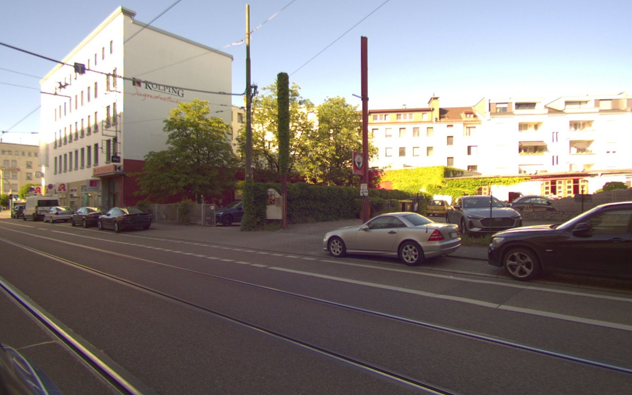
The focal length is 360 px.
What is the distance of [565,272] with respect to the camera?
6.64 metres

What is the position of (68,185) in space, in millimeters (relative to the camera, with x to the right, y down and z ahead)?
(-28541, -1336, 41596)

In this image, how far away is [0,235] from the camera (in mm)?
19433

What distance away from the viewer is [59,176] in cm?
4423

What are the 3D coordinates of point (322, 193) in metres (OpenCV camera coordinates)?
(0.39, -0.23, 22.39)

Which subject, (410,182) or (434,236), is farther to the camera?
(410,182)

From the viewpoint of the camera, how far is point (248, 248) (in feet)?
43.5

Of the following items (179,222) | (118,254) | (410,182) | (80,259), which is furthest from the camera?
(410,182)

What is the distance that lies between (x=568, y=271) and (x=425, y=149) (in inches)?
2035

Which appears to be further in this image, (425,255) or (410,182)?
(410,182)

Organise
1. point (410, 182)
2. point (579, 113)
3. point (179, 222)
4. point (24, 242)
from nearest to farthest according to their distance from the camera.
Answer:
point (24, 242) → point (179, 222) → point (410, 182) → point (579, 113)

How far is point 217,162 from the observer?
31.6 m

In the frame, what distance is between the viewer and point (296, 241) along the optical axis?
14208 millimetres

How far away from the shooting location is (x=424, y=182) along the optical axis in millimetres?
39098

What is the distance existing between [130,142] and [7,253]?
71.1 ft

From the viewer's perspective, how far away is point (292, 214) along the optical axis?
67.9 feet

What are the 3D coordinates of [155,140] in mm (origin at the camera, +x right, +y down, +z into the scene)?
(-14730, -5051, 33066)

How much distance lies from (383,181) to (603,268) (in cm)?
3657

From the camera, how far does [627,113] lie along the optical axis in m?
50.5

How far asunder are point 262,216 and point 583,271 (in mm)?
14541

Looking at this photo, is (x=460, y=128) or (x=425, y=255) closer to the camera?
(x=425, y=255)

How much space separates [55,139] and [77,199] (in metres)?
12.3

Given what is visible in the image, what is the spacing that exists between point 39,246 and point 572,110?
205 ft
